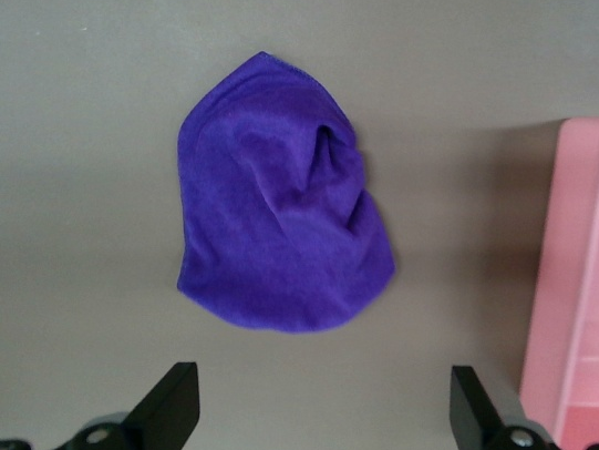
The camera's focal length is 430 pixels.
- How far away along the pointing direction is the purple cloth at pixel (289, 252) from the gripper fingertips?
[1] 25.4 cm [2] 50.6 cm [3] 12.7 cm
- 1
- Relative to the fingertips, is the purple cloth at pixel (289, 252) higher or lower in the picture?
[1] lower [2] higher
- 2
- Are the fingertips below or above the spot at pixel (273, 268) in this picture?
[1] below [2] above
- 1
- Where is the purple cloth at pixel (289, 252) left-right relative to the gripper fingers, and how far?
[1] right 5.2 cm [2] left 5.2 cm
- 2
